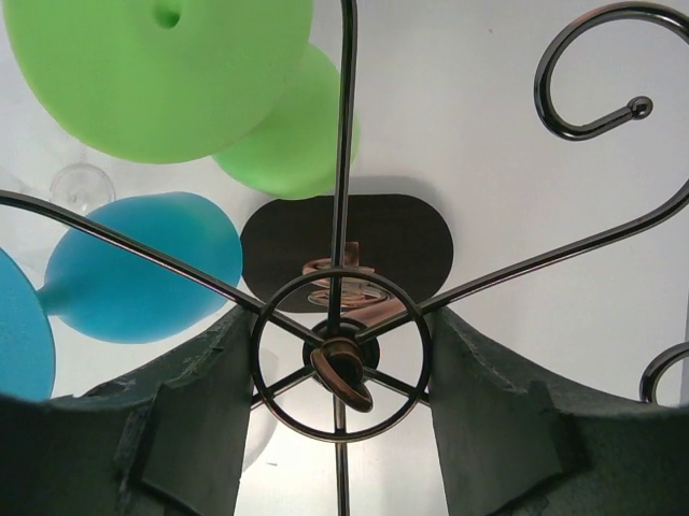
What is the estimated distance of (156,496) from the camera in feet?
0.224

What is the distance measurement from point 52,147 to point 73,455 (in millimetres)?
504

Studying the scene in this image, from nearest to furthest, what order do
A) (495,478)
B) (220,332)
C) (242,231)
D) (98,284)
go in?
(495,478)
(220,332)
(98,284)
(242,231)

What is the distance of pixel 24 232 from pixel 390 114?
1.350 feet

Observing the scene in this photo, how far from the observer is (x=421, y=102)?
44.4cm

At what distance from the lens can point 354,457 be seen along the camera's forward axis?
0.464m

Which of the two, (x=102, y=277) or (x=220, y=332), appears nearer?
(x=220, y=332)

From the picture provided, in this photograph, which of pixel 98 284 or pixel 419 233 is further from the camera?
pixel 419 233

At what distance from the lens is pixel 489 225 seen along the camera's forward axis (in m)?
0.453

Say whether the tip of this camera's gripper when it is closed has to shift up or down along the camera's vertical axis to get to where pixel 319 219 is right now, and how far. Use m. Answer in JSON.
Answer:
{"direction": "up", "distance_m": 0.056}

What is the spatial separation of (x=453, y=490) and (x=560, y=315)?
0.412 meters

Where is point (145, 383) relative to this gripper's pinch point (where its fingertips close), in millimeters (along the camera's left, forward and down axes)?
(36, -71, 7)

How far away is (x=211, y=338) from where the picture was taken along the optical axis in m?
0.105

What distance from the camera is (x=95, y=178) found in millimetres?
443

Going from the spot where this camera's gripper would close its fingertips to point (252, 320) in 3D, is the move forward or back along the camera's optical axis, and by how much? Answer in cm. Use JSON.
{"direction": "back", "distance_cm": 2.3}

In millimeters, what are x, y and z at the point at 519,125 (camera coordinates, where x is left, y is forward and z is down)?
(-183, 447, -142)

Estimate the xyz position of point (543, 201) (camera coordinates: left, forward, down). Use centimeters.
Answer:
(-21.1, 45.2, -6.1)

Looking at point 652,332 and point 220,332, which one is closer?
point 220,332

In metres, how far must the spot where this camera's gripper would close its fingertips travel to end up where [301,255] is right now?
0.290

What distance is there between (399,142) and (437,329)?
0.357m

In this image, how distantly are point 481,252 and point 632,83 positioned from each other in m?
0.242

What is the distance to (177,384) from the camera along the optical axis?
77 mm

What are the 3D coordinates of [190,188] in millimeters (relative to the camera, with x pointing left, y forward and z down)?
(168, 446, -74)

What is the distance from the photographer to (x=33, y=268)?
448 millimetres

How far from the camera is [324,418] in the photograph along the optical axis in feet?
1.517

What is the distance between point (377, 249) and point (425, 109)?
159 mm

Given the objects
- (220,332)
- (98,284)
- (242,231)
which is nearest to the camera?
(220,332)
